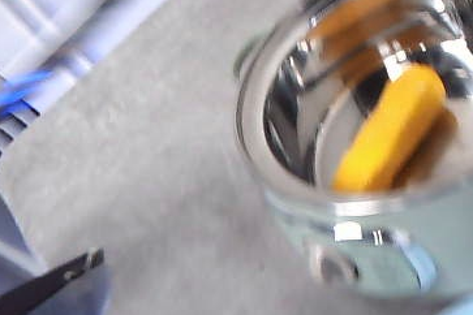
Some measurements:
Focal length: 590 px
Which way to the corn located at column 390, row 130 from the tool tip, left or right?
Right
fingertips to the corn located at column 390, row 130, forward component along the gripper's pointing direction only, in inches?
Approximately 11.0 inches
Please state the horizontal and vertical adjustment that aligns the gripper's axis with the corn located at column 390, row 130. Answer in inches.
2.1 inches right, 2.5 inches down
